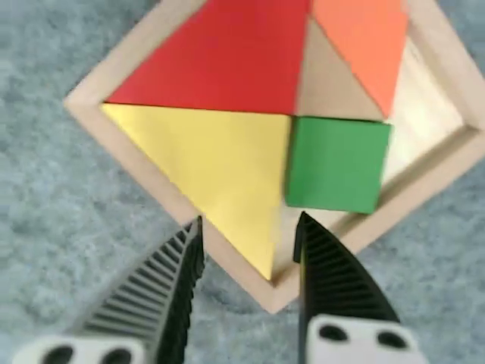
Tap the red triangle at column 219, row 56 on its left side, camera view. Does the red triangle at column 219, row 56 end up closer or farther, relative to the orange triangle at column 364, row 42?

closer

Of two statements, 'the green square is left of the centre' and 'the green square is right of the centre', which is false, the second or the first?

the first

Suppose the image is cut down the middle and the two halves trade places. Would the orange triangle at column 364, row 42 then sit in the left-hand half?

yes

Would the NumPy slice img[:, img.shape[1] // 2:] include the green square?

yes

